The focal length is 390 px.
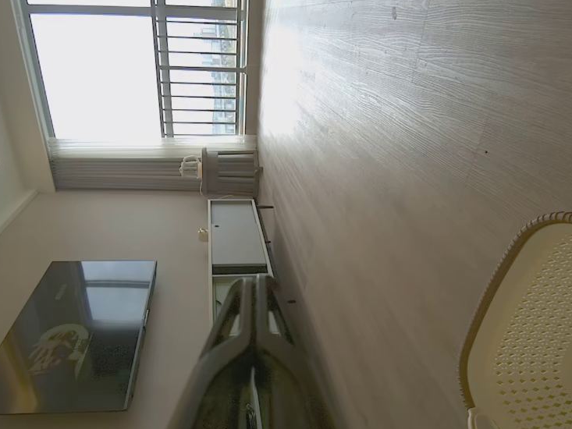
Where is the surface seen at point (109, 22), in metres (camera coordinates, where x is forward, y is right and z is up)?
(3.264, -1.558, 1.707)

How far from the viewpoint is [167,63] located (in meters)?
3.409

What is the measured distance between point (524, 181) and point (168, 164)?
3.261 meters

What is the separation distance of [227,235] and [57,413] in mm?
1202

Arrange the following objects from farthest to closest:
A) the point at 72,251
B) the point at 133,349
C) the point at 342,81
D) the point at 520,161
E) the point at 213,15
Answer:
1. the point at 213,15
2. the point at 72,251
3. the point at 133,349
4. the point at 342,81
5. the point at 520,161

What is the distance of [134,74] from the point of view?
344.8 cm

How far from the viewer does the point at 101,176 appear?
355.8cm

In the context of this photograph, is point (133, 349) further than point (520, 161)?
Yes

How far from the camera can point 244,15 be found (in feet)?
10.205

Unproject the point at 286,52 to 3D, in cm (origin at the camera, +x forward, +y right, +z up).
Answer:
(226.6, 0.1, 95.0)

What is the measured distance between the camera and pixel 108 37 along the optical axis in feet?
10.879

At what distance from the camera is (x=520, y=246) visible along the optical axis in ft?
1.473

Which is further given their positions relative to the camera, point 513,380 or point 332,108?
point 332,108

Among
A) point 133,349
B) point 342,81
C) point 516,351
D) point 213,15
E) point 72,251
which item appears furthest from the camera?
point 213,15

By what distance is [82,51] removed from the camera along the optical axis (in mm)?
3350

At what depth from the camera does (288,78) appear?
7.342 ft

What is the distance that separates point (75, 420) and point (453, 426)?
5.039 feet

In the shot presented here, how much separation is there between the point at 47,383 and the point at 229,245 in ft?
3.630

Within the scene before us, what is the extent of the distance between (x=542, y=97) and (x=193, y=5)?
330.4 cm

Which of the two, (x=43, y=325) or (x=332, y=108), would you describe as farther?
(x=43, y=325)

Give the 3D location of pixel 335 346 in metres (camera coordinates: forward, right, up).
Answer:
(1.549, 0.196, -0.533)

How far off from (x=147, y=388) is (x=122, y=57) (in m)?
2.932

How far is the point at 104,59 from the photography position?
338.3 cm
